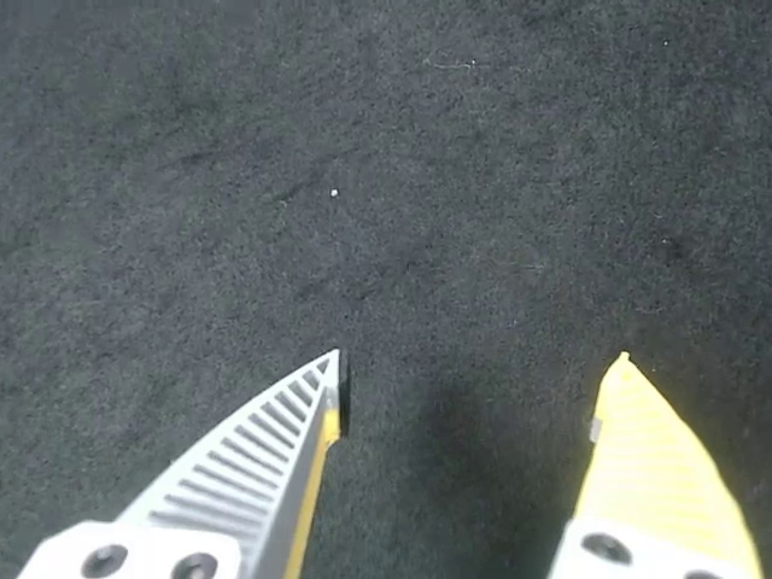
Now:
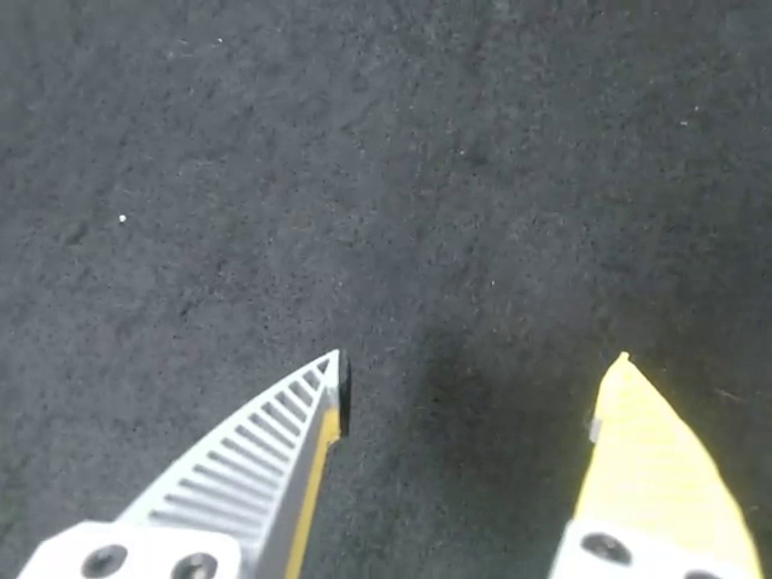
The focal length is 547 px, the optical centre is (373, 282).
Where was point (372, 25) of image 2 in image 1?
[616, 97]
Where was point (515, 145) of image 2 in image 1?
[714, 251]
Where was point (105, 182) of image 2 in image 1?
[328, 155]
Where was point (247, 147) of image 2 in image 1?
[467, 168]
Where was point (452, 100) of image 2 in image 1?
[669, 190]
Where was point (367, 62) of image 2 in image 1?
[601, 128]
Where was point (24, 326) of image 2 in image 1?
[213, 259]
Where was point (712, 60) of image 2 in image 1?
out of view
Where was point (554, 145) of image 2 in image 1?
[749, 263]
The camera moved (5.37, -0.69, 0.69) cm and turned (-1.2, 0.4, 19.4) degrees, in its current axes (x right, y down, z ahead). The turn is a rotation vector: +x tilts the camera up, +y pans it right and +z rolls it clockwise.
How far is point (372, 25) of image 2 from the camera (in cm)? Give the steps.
In image 1: (616, 97)
Lens distortion: small
Corrected for the turn = (616, 97) rotated by (1.2, -0.4, -19.4) degrees = (536, 15)
Disparity in x = 536 - 372 = 164 px
Pixels from centre = 536 - 373 = 163 px
Depth = (focal length * move right - pixels from centre * move ahead) / disparity = (547 * 5.37 - 163 * 0.69) / 164 = (2937.39 - 112.47) / 164 = 2824.92 / 164 = 17.2 cm
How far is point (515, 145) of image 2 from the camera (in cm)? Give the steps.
In image 1: (714, 251)
Lens distortion: small
Corrected for the turn = (714, 251) rotated by (1.2, -0.4, -19.4) degrees = (678, 129)
Disparity in x = 678 - 515 = 163 px
Pixels from centre = 678 - 373 = 305 px
Depth = (focal length * move right - pixels from centre * move ahead) / disparity = (547 * 5.37 - 305 * 0.69) / 163 = (2937.39 - 210.45) / 163 = 2726.94 / 163 = 16.7 cm
